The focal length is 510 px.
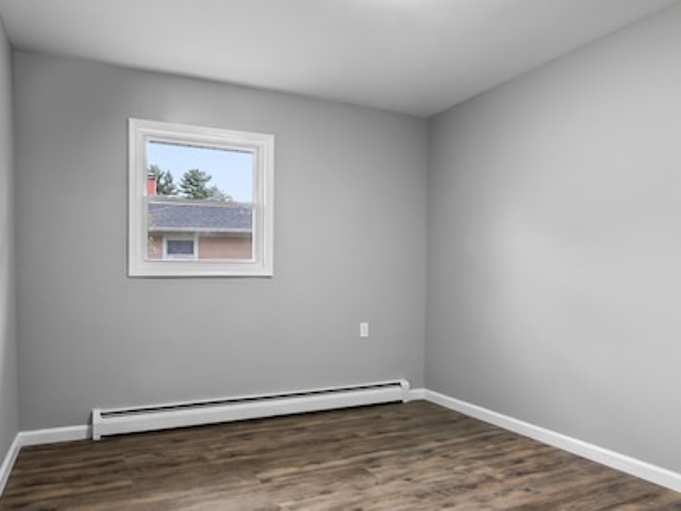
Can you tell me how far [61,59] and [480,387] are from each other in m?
3.73

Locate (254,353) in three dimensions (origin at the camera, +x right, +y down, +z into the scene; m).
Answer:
(-0.66, 0.76, 3.80)

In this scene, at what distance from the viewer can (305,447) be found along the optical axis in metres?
3.13

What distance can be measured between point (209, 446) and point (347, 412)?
48.2 inches

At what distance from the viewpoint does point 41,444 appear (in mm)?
3073

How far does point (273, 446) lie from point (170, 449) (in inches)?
25.1

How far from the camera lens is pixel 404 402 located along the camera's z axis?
4.30 meters

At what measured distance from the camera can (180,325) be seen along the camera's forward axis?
11.7 feet

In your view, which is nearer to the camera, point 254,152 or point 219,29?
point 219,29

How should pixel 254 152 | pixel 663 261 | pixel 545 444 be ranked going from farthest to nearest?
pixel 254 152, pixel 545 444, pixel 663 261

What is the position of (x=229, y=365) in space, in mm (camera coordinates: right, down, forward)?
(-838, 831, 3711)

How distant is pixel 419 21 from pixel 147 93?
1.89 m

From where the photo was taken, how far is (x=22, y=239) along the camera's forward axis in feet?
10.3

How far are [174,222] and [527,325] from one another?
260 centimetres

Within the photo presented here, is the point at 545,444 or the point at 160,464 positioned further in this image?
the point at 545,444

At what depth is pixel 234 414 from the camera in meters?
3.63

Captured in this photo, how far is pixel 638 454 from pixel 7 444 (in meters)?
3.48

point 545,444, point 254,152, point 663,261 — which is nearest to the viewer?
point 663,261

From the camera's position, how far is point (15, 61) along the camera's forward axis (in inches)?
125

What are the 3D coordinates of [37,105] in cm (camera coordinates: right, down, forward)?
(-193, -95, 320)

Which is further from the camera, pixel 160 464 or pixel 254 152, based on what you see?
pixel 254 152

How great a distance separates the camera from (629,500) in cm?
247

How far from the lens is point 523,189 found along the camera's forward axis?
142 inches
